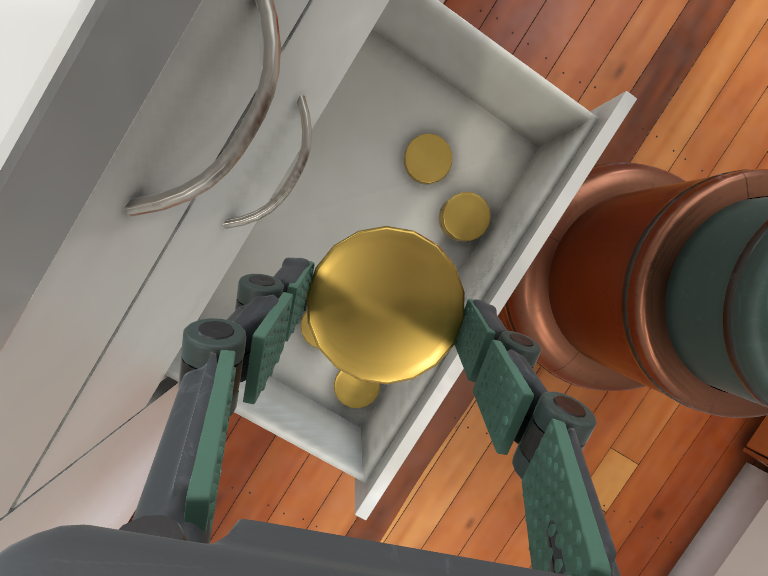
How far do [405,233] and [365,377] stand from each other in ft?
0.23

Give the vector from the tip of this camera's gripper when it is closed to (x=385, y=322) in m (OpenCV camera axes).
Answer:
(0.000, 0.002, 0.012)

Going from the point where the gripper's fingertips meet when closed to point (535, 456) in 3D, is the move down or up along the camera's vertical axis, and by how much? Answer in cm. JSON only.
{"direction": "down", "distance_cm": 3.3}

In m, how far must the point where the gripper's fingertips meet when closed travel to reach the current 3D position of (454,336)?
0.04

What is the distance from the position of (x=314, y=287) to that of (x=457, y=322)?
6.8 cm

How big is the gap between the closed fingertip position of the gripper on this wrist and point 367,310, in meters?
0.01

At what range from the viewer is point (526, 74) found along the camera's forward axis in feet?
1.58

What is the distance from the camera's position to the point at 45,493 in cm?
32.0

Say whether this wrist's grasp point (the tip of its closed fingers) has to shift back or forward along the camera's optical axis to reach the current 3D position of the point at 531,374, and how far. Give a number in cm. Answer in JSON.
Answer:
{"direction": "back", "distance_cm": 3.7}

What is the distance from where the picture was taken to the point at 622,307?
60.8cm

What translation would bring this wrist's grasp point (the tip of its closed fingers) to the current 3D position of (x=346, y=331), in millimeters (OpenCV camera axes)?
(-18, 6, 11)

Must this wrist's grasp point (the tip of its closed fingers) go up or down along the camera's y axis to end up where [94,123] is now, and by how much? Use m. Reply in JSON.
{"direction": "up", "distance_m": 0.063}

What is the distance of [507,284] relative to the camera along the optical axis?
0.48 m

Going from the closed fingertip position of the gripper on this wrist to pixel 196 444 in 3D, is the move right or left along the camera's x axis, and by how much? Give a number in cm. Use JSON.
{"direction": "left", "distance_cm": 3.5}

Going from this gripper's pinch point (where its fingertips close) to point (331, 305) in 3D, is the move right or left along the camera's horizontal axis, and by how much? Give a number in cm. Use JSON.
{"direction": "left", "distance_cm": 2.5}

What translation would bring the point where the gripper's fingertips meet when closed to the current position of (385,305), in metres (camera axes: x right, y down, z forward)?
(0.000, -0.006, 0.011)

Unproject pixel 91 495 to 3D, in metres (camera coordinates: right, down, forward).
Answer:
(-0.337, 0.239, 0.459)

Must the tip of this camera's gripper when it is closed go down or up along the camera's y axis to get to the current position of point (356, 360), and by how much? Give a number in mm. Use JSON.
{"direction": "down", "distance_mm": 19}

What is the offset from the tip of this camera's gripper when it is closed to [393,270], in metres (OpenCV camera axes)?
(0.003, -0.022, 0.010)
